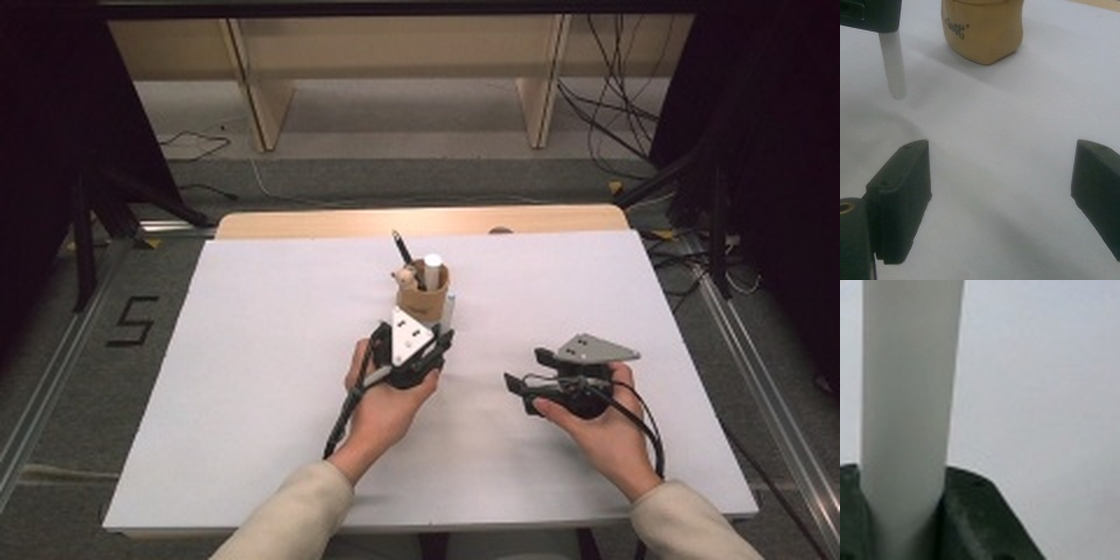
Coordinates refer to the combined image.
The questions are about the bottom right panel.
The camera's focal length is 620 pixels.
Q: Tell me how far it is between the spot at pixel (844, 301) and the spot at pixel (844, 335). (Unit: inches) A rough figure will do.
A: Best guess: 2 inches.
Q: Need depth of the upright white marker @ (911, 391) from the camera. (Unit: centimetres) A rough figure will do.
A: Roughly 8 centimetres.
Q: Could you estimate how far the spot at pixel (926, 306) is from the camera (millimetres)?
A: Around 80 millimetres.
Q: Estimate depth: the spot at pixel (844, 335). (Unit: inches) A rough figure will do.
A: It's roughly 14 inches from the lens.
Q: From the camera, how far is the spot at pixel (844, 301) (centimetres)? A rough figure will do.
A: 40 centimetres from the camera.
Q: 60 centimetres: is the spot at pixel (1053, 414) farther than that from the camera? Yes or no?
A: no
